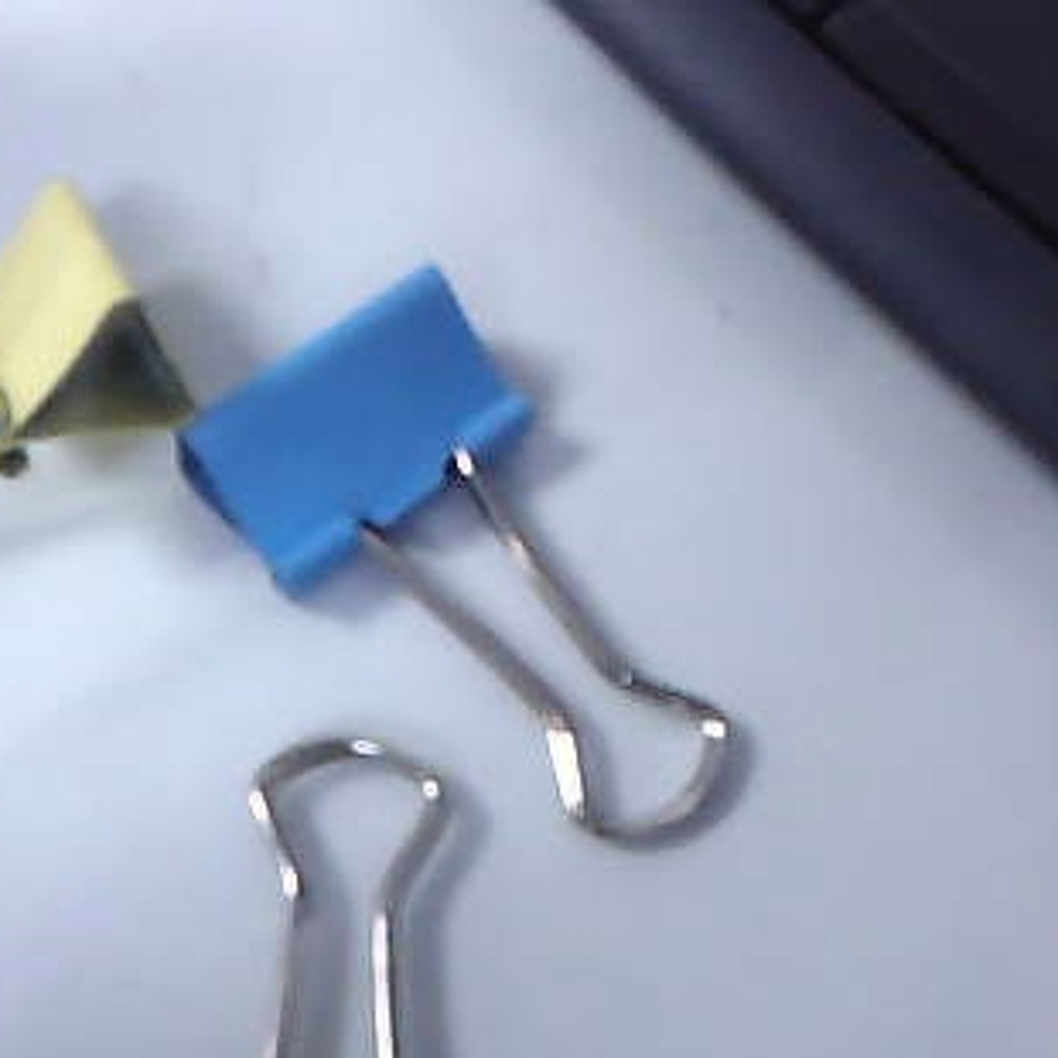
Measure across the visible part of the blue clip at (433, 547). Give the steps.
Actual size: about 4.7 cm
Edges: (297, 351), (637, 842)
Size in the image = sqrt((637 - 297)^2 + (842 - 351)^2) = 597 px
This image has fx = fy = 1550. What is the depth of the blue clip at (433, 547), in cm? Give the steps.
Distance from the camera = focal length * actual size / size in the image = 1550 * 4.7 / 597 = 12.2 cm
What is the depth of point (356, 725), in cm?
12.1
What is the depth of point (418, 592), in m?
0.124
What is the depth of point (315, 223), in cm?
14.0
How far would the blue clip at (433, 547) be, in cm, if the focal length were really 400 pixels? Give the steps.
Distance from the camera = focal length * actual size / size in the image = 400 * 4.7 / 597 = 3.1 cm
